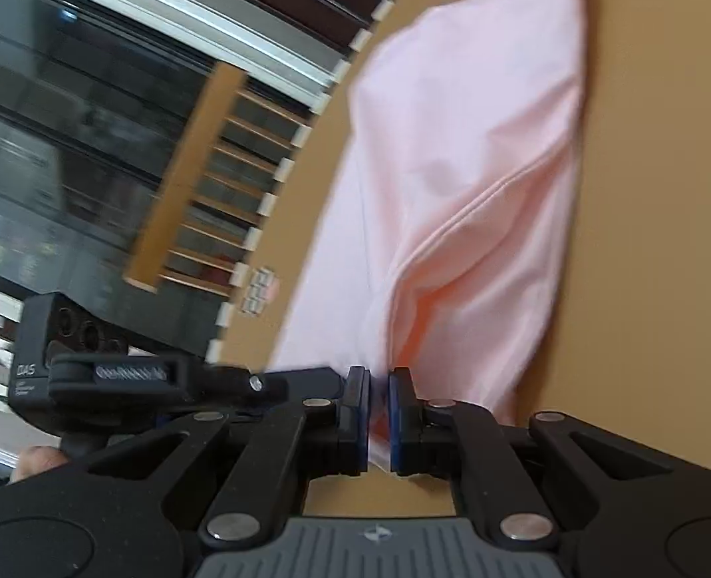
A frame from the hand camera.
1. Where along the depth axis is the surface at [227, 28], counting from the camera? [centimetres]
189.2 cm
